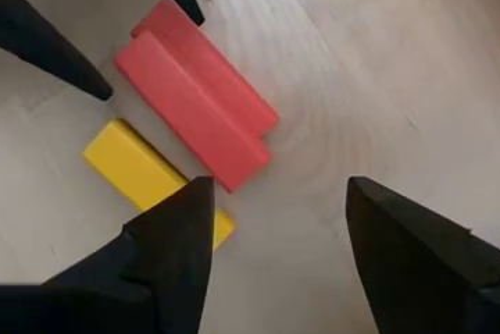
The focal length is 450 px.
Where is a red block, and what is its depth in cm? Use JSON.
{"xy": [232, 153], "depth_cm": 18.5}
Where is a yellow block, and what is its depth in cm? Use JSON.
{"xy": [127, 160], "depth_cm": 19.9}
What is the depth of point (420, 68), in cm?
20.4
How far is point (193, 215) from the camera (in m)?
0.082
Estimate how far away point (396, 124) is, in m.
0.205
